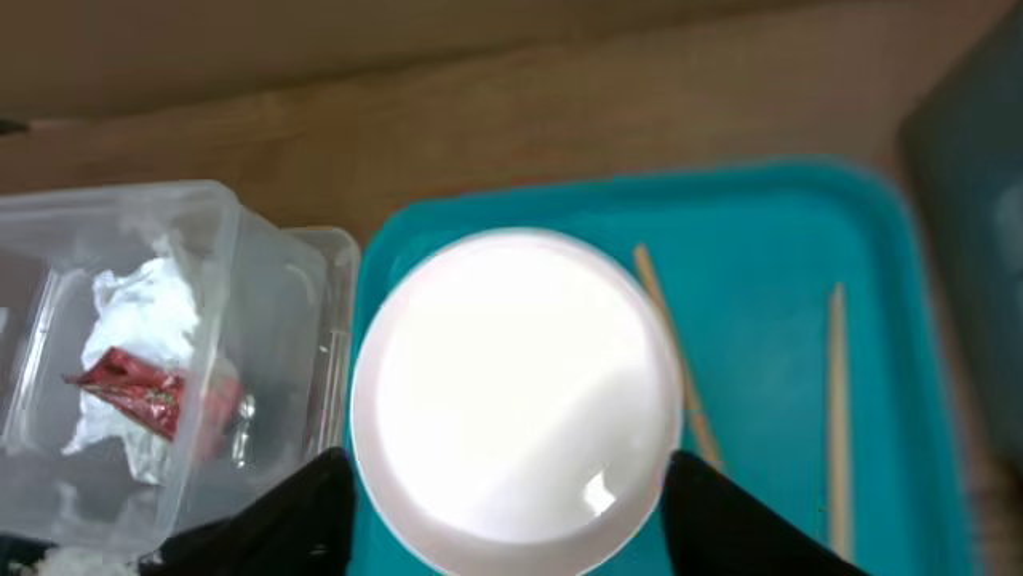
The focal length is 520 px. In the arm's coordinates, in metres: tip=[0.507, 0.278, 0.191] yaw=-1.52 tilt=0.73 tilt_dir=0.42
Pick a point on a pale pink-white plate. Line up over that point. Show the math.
Pale pink-white plate: at (512, 399)
Going straight down, the gripper lands at: (618, 437)
Offset right in the image ≈ -0.059 m
Offset up in the image ≈ 0.020 m
Image right, in the arm's axes = (cos(yaw), sin(yaw)) = (cos(-1.52), sin(-1.52)) = (0.051, -0.999)
Image up, in the arm's axes = (-sin(yaw), cos(yaw)) = (0.999, 0.051)
Move = offset right · image right + offset up · image up = -0.059 · (0.051, -0.999) + 0.020 · (0.999, 0.051) = (0.017, 0.060) m
Goal = tip + move = (0.507, 0.278) + (0.017, 0.060) = (0.524, 0.338) m
Length of the move = √(0.017² + 0.060²) = 0.062 m
Already lined up (within 0.02 m)? 0.062 ≥ 0.02, so no
